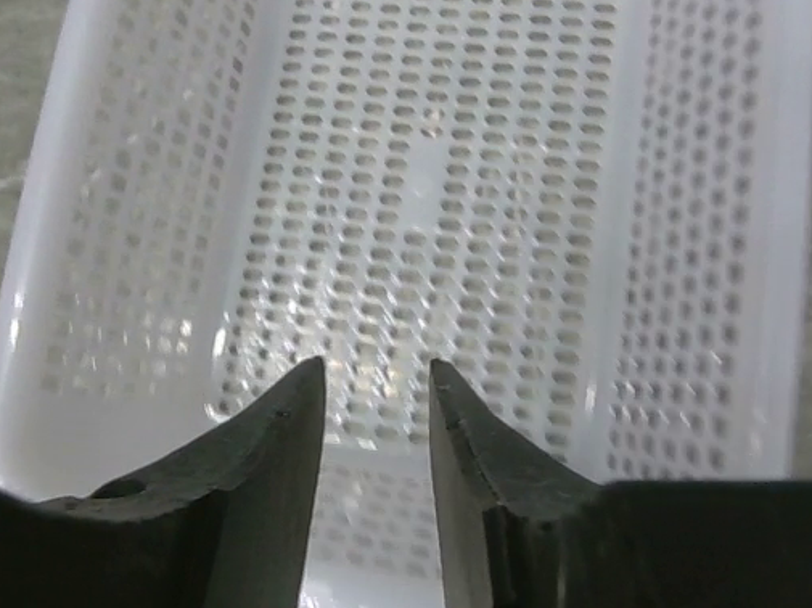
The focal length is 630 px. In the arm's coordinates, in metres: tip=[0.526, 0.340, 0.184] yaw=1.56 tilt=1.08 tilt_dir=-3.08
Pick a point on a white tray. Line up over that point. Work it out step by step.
White tray: pixel (507, 147)
Where the gripper would land: (431, 402)
Gap right in the image ~ 0.040 m
Gap up in the image ~ 0.126 m
Image right, in the arm's axes = (cos(yaw), sin(yaw)) = (cos(1.56), sin(1.56)) = (0.011, 1.000)
Image up, in the arm's axes = (-sin(yaw), cos(yaw)) = (-1.000, 0.011)
Move = gap right * image right + gap up * image up = 0.040 * (0.011, 1.000) + 0.126 * (-1.000, 0.011) = (-0.126, 0.041) m
Goal = tip + move = (0.526, 0.340) + (-0.126, 0.041) = (0.400, 0.381) m
Distance to move = sqrt((-0.126)**2 + 0.041**2) = 0.133 m
Lined up already (within 0.02 m)? 0.133 >= 0.02, so no
